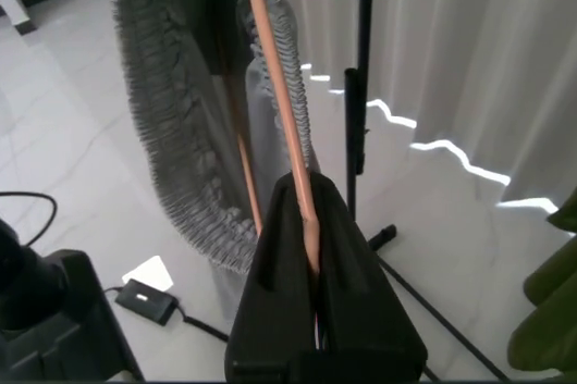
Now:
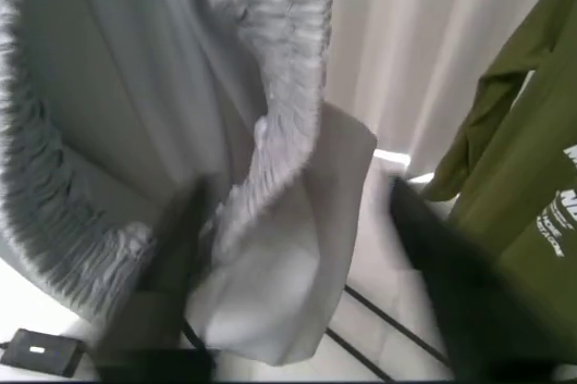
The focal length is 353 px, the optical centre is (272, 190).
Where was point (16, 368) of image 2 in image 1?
[125, 308]
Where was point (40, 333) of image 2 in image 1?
[146, 285]
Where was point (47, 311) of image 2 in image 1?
[151, 269]
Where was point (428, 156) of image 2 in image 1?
[532, 178]
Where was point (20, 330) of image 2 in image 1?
[131, 279]
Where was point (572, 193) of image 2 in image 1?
out of view
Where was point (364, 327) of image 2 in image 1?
[433, 342]
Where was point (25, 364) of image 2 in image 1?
[131, 307]
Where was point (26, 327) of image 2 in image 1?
[136, 279]
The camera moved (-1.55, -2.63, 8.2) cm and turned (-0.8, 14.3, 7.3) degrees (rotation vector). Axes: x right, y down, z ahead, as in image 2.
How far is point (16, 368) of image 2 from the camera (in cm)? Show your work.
Same point in image 1: (125, 308)
Lens distortion: small
Corrected for the turn = (125, 308) rotated by (0.8, -14.3, -7.3) degrees = (28, 346)
Parallax in y = 346 − 368 = -22 px
Pixels from centre = 346 − 190 = 156 px
Depth = (focal length × move down − pixels from centre × move ahead) ÷ parallax = (353 × (-2.63) − 156 × 8.2) ÷ (-22) = (-928.39 − 1279.2) ÷ (-22) = -2207.59 ÷ (-22) = 100.3 cm
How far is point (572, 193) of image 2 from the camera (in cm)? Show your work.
Same point in image 1: out of view, so can't triangulate
Depth by eye ≈ 36.3 cm
